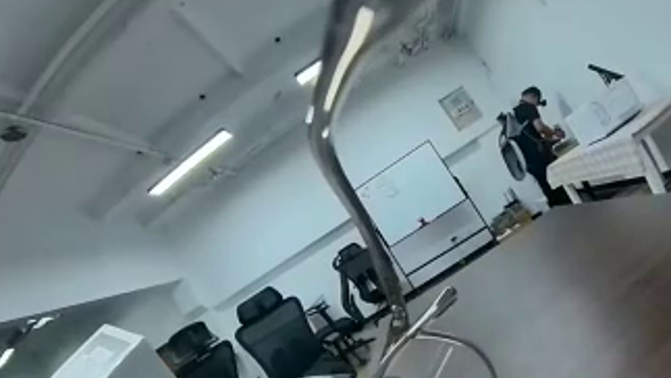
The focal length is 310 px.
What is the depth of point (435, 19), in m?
3.731
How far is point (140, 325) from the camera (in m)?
4.569
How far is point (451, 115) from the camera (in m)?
4.213
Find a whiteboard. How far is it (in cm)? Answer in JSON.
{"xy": [418, 190], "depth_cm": 389.2}
